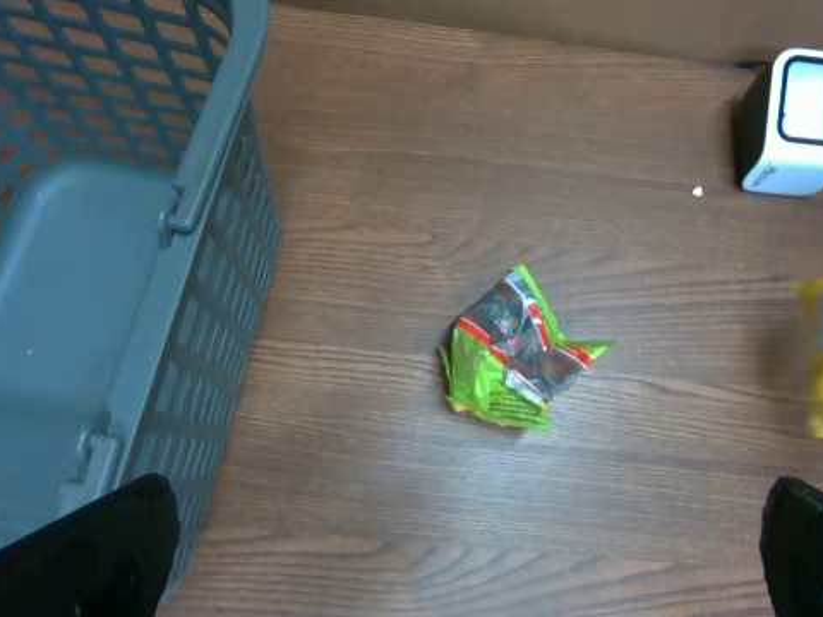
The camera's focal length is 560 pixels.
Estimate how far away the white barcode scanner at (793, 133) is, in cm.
54.1
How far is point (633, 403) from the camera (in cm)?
52.3
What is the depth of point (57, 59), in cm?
41.2
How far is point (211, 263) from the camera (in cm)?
31.3
